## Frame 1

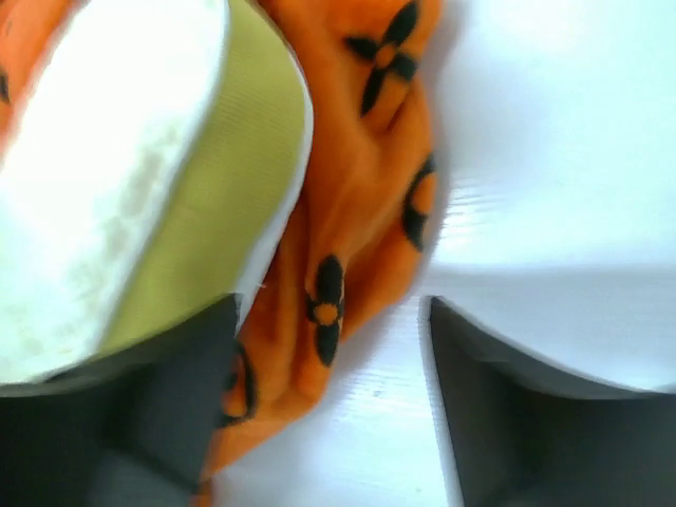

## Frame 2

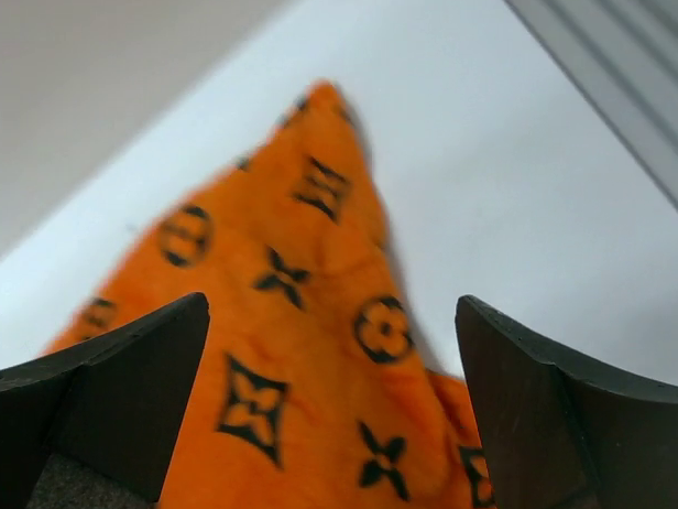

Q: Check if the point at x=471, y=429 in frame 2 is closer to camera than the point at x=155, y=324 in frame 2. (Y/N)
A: N.
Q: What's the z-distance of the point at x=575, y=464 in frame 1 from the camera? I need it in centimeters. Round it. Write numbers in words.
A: Five centimetres.
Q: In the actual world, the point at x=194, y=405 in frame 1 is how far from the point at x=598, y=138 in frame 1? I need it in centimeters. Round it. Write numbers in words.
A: Twenty centimetres.
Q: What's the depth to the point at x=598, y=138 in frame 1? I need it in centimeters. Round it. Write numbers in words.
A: Twenty centimetres.
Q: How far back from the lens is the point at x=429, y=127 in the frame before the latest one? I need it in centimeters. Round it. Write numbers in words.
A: Twenty-three centimetres.
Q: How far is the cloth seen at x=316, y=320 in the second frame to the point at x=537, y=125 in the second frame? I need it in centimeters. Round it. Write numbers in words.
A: Twenty-three centimetres.
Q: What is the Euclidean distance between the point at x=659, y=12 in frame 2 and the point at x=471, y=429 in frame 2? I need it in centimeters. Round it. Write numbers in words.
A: Thirty-four centimetres.
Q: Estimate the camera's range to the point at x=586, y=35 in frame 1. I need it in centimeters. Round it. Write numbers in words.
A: Twenty centimetres.
